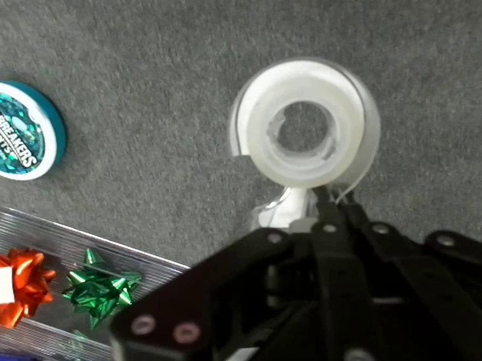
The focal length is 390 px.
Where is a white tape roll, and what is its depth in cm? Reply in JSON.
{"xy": [308, 81], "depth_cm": 15.3}
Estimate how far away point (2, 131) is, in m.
0.30
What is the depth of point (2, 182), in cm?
34.0
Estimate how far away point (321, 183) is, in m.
0.17
